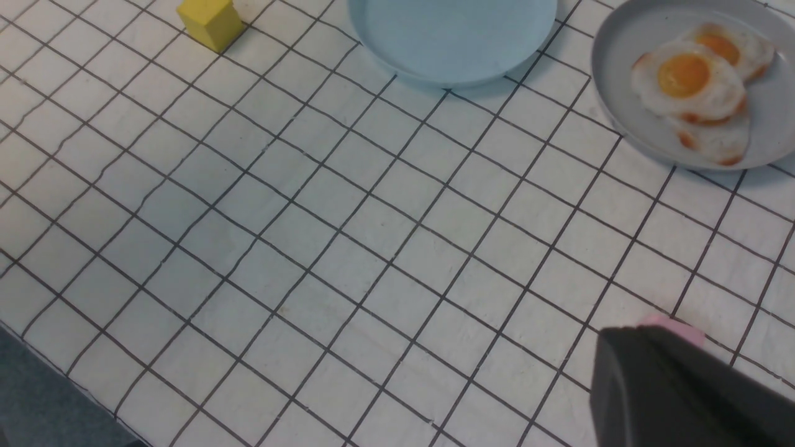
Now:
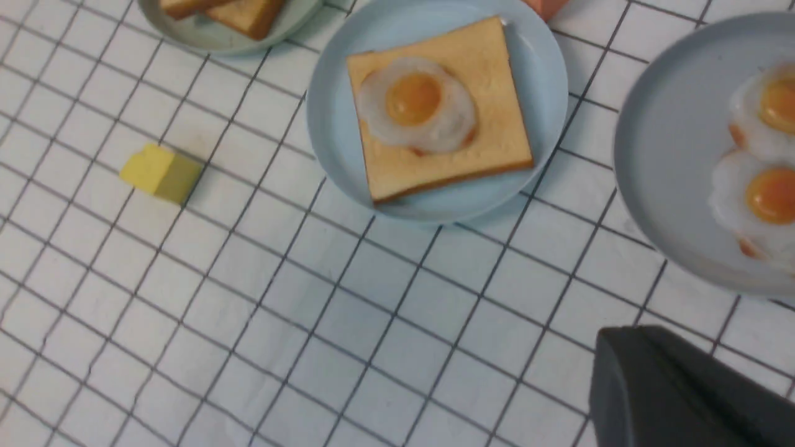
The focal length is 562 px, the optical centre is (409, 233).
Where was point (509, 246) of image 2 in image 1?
[498, 116]
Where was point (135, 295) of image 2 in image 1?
[160, 117]
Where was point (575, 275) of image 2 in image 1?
[549, 143]
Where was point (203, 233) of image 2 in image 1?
[235, 76]
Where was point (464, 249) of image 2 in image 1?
[462, 115]
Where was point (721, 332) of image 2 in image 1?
[659, 193]
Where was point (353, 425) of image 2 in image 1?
[349, 239]
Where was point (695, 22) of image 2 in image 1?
out of view
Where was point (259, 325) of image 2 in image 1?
[274, 152]
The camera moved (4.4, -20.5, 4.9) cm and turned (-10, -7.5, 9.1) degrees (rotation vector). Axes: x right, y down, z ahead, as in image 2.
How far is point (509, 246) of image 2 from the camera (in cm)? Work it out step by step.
Match in image 1: (498, 116)
Lens distortion: small
With the camera's turn undone = (498, 116) rotated by (10, 7.5, -9.1) degrees = (553, -16)
Parallax in y = -16 - 246 = -262 px
Pixels from centre = -16 - 233 = -249 px
Depth = (focal length * move down - pixels from centre * move ahead) / parallax = (562 * (-20.5) - (-249) * 4.9) / (-262) = (-11521 - (-1220.1)) / (-262) = -10300.9 / (-262) = 39.3 cm
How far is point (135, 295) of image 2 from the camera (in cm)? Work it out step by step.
Match in image 1: (160, 117)
Lens distortion: small
With the camera's turn undone = (160, 117) rotated by (10, 7.5, -9.1) degrees = (212, 55)
Parallax in y = 55 - 295 = -240 px
Pixels from centre = 55 - 233 = -178 px
Depth = (focal length * move down - pixels from centre * move ahead) / parallax = (562 * (-20.5) - (-178) * 4.9) / (-240) = (-11521 - (-872.2)) / (-240) = -10648.8 / (-240) = 44.4 cm
